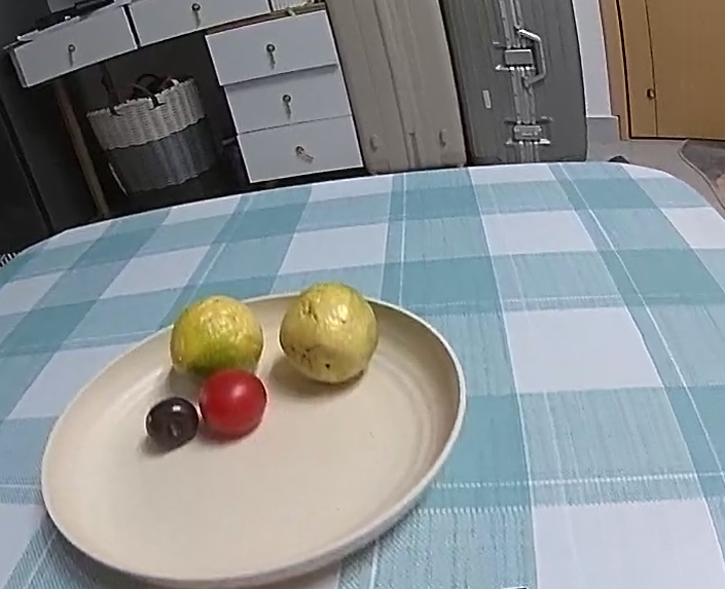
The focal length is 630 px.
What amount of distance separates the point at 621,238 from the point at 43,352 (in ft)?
1.398

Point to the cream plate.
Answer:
[400, 492]

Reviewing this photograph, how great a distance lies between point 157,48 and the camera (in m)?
2.036

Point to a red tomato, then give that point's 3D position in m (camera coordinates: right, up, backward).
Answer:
(231, 402), at (-0.060, -0.049, -0.283)

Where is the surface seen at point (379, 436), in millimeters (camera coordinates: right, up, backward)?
(8, -63, -280)

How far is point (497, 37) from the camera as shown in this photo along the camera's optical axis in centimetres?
155.4

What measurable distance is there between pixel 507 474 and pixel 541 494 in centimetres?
1.9

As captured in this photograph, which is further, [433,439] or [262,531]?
[433,439]

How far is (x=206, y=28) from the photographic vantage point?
1.637 meters

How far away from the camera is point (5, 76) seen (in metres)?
1.755

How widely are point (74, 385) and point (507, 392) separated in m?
0.260

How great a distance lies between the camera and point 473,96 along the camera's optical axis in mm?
1660

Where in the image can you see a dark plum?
(173,421)

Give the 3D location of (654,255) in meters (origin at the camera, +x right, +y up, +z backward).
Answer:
(0.203, 0.035, -0.406)

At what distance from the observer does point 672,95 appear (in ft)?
6.616

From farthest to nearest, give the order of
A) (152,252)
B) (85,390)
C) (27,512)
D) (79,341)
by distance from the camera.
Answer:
1. (152,252)
2. (79,341)
3. (85,390)
4. (27,512)

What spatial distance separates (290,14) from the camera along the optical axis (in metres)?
1.611

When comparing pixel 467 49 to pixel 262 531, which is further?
pixel 467 49

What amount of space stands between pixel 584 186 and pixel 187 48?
5.865 feet

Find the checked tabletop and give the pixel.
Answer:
[659, 536]

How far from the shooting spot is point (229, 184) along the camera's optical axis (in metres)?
1.966
